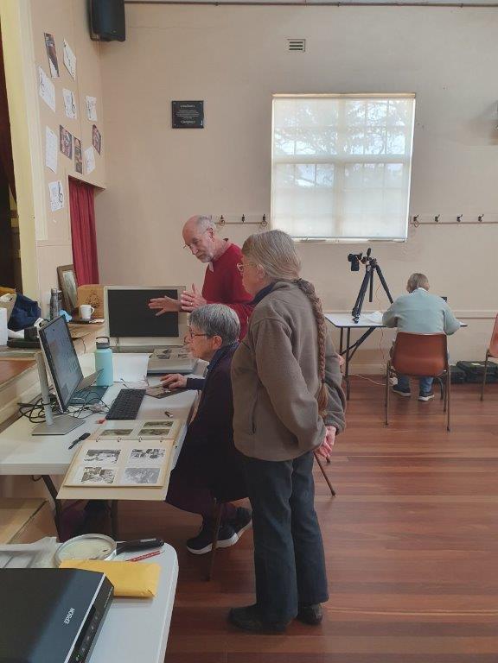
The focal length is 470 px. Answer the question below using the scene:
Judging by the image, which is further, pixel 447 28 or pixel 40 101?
pixel 447 28

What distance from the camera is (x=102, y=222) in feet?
15.4

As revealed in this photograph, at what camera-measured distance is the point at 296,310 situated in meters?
1.48

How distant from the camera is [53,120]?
3264 millimetres

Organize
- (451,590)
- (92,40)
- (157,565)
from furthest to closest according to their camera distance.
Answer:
1. (92,40)
2. (451,590)
3. (157,565)

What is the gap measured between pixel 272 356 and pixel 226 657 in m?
1.09

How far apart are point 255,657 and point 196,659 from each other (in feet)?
0.67

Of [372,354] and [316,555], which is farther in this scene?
[372,354]

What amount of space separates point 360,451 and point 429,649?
164 centimetres

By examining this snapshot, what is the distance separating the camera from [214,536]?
6.60 ft

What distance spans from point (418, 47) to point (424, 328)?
2839 millimetres

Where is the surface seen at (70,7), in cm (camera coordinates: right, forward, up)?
(-139, 364, 252)

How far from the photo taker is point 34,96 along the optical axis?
2957 mm

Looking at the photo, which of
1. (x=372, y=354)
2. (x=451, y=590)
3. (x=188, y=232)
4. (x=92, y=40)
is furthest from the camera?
(x=372, y=354)

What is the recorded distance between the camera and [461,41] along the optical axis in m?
4.49

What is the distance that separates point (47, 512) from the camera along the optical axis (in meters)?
1.70

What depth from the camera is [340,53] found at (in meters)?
4.51

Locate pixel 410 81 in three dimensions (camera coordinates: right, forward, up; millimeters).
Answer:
(1570, 4559, 2436)

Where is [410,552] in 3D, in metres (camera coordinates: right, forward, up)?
(0.75, 2.19, -1.03)

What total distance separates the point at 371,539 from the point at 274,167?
3.61m

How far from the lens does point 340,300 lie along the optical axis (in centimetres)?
495

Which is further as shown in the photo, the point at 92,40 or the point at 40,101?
the point at 92,40

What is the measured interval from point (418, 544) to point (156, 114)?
424cm
